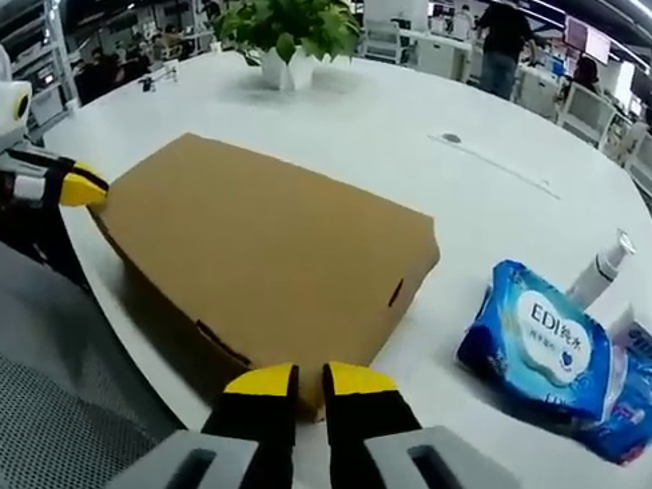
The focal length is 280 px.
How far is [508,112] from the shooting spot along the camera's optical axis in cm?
67.0

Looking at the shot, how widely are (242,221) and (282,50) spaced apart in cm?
51.9

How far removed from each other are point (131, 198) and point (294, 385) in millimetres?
229

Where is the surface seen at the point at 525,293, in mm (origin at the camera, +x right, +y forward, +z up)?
(189, 214, -46)

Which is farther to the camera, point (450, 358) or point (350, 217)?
point (450, 358)

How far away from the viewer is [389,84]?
0.728 meters

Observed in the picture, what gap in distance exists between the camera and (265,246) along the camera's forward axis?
0.174 meters

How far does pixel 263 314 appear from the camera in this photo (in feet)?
0.467

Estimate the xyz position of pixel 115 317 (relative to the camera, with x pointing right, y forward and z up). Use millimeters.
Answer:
(-220, 229, -79)

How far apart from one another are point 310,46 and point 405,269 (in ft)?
2.003

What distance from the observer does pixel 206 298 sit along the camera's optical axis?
0.484 feet

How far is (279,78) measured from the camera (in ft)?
2.126

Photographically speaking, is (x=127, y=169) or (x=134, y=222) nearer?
(x=134, y=222)

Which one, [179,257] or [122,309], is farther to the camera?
[122,309]

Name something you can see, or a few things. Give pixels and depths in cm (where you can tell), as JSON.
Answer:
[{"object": "closed brown cardboard shoe box", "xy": [267, 239], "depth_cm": 17.8}, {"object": "potted plant", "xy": [287, 26], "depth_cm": 50.9}, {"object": "mesh chair", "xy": [27, 393]}, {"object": "small spray bottle", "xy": [601, 266]}, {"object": "round white table", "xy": [414, 151], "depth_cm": 44.5}]

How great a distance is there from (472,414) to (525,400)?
1.90 inches

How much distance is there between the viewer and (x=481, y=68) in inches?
82.23

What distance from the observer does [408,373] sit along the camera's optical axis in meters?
0.209
